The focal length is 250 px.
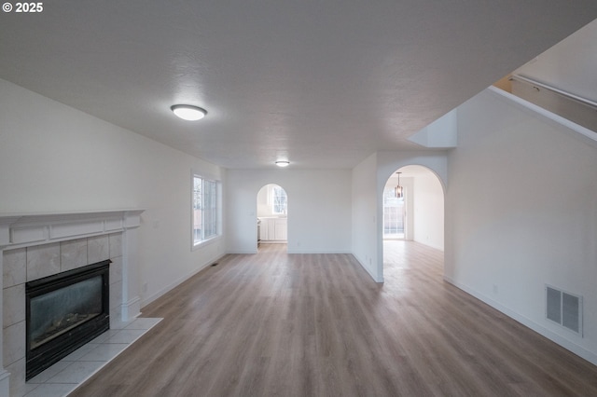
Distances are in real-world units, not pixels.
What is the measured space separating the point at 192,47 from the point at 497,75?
2.14m

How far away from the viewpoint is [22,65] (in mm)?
1729

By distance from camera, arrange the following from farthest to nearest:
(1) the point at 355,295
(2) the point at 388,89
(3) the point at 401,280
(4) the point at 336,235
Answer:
(4) the point at 336,235, (3) the point at 401,280, (1) the point at 355,295, (2) the point at 388,89

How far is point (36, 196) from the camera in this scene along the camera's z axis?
2189mm

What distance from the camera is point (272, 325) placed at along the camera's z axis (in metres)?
3.07

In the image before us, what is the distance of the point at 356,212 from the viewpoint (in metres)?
6.56

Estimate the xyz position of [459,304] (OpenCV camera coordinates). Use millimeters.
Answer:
(2392, 1574, 3668)

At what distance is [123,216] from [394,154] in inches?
175

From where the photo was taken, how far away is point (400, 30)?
1357 mm

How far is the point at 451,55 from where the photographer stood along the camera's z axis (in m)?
1.58

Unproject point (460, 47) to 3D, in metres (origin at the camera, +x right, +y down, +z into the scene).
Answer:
(0.98, -0.92, 1.50)

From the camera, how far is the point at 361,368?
2277mm

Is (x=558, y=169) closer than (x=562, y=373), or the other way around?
(x=562, y=373)

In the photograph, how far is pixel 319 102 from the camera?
91.1 inches

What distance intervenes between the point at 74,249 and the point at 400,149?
4.86 metres

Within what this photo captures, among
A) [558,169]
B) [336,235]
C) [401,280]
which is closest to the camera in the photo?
[558,169]

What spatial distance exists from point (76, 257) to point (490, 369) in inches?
166

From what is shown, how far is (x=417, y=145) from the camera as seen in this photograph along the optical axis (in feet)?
14.0

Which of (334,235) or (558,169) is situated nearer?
(558,169)

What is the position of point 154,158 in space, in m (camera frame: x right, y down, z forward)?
(-2.25, -0.62, 3.85)

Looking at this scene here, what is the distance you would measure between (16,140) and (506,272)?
18.1 ft

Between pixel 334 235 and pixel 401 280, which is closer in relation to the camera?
pixel 401 280

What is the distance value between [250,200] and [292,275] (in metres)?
2.93
